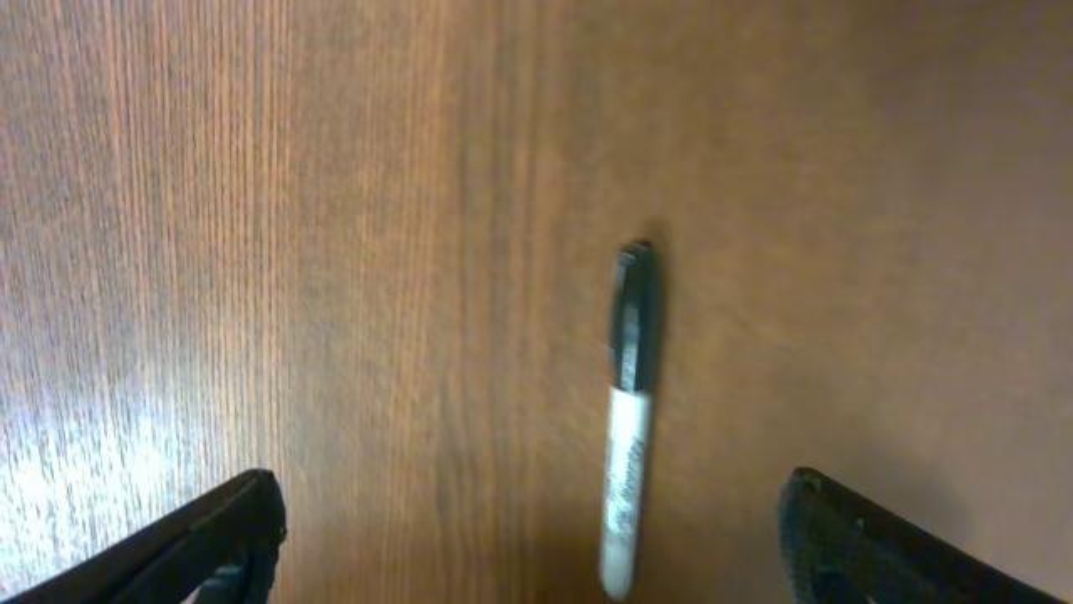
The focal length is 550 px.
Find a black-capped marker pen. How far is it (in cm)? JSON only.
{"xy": [634, 312], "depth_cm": 18.1}
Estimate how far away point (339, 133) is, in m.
0.17
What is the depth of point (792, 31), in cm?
17.4
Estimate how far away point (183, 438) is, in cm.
18.5
